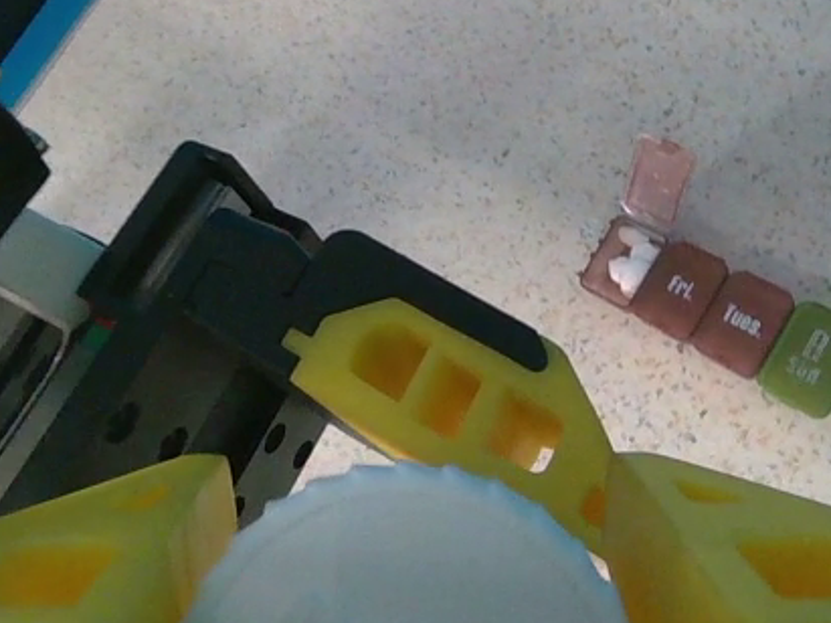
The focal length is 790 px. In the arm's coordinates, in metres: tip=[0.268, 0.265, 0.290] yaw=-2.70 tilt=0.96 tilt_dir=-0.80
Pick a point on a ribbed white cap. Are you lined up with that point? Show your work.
Ribbed white cap: at (413, 577)
Going straight down, the gripper lands at: (417, 494)
Offset right in the picture ≈ 0.011 m
Offset up in the picture ≈ -0.009 m
Picture right, in the arm's axes = (cos(yaw), sin(yaw)) = (cos(-2.70), sin(-2.70)) = (-0.904, -0.427)
Picture up, in the arm's axes = (-sin(yaw), cos(yaw)) = (0.427, -0.904)
Move = offset right × picture right + offset up × picture up = 0.011 × (-0.904, -0.427) + (-0.009) × (0.427, -0.904) = (-0.014, 0.003) m
Goal = tip + move = (0.268, 0.265) + (-0.014, 0.003) = (0.254, 0.268) m
Length of the move = √((-0.014)² + 0.003²) = 0.014 m
Lined up (within 0.02 m)? 0.014 < 0.02, so yes
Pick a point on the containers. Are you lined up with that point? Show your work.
Containers: at (726, 304)
Going straight down, the gripper lands at: (417, 494)
Offset right in the picture ≈ 0.027 m
Offset up in the picture ≈ 0.091 m
Picture right, in the arm's axes = (cos(yaw), sin(yaw)) = (cos(-2.70), sin(-2.70)) = (-0.904, -0.427)
Picture up, in the arm's axes = (-sin(yaw), cos(yaw)) = (0.427, -0.904)
Move = offset right × picture right + offset up × picture up = 0.027 × (-0.904, -0.427) + 0.091 × (0.427, -0.904) = (0.014, -0.094) m
Goal = tip + move = (0.268, 0.265) + (0.014, -0.094) = (0.282, 0.171) m
Length of the move = √(0.014² + (-0.094)²) = 0.095 m
Lined up (within 0.02 m)? 0.095 ≥ 0.02, so no
